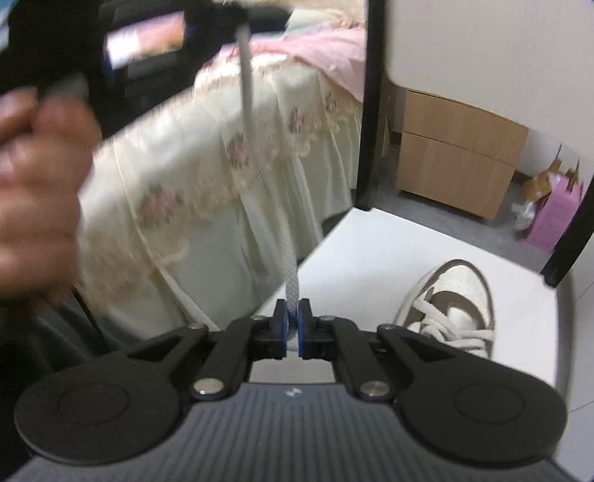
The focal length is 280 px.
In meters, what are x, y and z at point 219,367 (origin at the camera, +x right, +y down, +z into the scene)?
(-0.019, 0.031, 0.063)

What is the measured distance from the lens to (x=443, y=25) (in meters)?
0.20

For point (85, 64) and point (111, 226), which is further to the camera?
point (111, 226)

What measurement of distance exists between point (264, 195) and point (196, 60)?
0.34 meters

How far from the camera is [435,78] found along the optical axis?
9.63 inches

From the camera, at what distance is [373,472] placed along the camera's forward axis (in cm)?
3.3

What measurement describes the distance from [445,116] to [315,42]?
433 millimetres

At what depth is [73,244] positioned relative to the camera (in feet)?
0.30

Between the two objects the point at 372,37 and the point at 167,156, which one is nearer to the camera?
the point at 372,37

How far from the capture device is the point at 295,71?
0.47 meters

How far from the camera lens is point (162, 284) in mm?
323

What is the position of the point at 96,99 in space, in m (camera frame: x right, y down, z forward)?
(-0.107, -0.076, 0.108)

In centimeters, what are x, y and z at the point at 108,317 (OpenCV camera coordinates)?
(-22.5, 9.3, 27.4)

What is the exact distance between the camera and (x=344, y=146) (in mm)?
679

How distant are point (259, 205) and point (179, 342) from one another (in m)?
0.39

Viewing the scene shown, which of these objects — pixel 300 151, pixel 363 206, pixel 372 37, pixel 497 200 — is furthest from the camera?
pixel 497 200

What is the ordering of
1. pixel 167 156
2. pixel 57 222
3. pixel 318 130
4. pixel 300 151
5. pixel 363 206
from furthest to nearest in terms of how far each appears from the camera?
1. pixel 318 130
2. pixel 300 151
3. pixel 363 206
4. pixel 167 156
5. pixel 57 222

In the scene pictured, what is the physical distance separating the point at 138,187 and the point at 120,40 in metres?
0.70

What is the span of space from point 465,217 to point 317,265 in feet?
2.76

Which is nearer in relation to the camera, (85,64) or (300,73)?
(85,64)

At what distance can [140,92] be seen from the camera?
0.410ft

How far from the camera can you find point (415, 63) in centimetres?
24.6

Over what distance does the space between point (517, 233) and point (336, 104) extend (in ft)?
2.74
